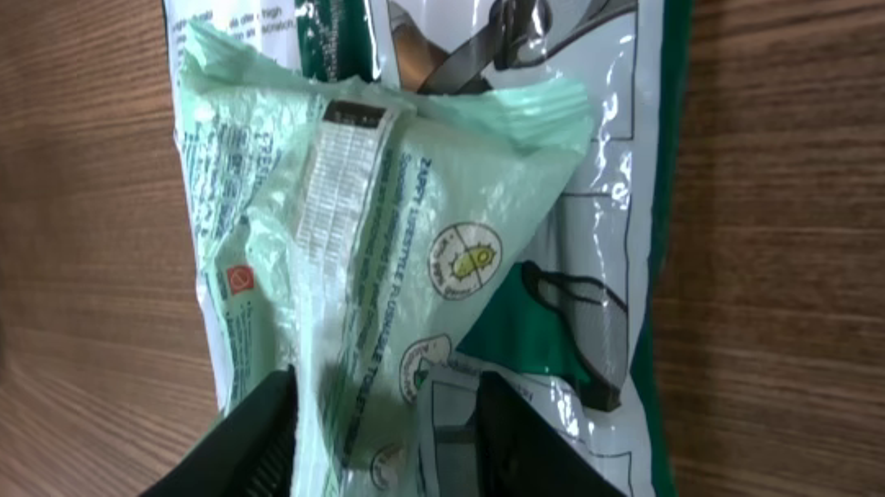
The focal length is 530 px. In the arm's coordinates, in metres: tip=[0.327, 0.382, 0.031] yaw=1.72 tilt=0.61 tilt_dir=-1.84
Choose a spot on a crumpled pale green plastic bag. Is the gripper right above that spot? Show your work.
Crumpled pale green plastic bag: pixel (344, 219)
Where the gripper would land: (384, 396)
Error right in the image ≈ -0.004 m
Error up in the image ≈ 0.034 m
Image right, in the arm's axes = (cos(yaw), sin(yaw)) = (cos(1.72), sin(1.72)) = (-0.149, 0.989)
Image up, in the arm's axes = (-sin(yaw), cos(yaw)) = (-0.989, -0.149)
Move = error right × image right + error up × image up = -0.004 × (-0.149, 0.989) + 0.034 × (-0.989, -0.149) = (-0.033, -0.009) m
Goal = tip + move = (0.327, 0.382) + (-0.033, -0.009) = (0.294, 0.373) m
Distance to move = √((-0.033)² + (-0.009)²) = 0.034 m
Lined up (within 0.02 m)? 0.034 ≥ 0.02, so no
